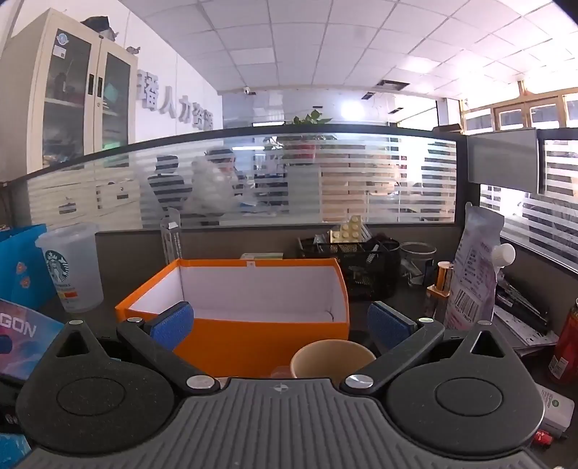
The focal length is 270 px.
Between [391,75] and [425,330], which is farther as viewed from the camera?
[391,75]

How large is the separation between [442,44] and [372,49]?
3.262ft

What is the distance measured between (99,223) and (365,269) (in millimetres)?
664

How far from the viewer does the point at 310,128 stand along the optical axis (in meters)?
0.517

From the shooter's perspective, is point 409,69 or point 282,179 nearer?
point 282,179

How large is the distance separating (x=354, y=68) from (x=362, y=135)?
159.80 inches

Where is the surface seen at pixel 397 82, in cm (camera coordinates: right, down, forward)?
(223.6, -294.6, 407.8)

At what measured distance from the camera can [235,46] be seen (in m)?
2.653

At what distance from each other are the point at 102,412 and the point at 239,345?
0.847 feet

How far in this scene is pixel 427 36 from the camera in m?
2.190

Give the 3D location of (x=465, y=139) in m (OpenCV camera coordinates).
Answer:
(0.439, -0.236, 0.489)

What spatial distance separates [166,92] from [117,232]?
99.99 inches

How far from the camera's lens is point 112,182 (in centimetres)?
57.6

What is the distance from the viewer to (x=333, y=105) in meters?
4.625

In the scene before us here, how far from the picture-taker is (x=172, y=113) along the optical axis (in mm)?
2625

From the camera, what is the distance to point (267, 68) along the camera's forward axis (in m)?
3.504

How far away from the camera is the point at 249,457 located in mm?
35

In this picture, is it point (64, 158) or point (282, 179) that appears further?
point (64, 158)

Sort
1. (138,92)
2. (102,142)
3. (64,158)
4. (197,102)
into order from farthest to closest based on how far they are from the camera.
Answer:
(197,102) → (138,92) → (102,142) → (64,158)

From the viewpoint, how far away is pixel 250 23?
2.144 metres

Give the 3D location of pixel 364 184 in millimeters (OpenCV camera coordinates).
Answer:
(180, -115, 539)

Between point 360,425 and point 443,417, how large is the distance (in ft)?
0.060

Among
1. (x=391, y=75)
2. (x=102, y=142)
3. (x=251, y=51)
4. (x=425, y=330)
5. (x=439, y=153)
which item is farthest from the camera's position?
(x=391, y=75)
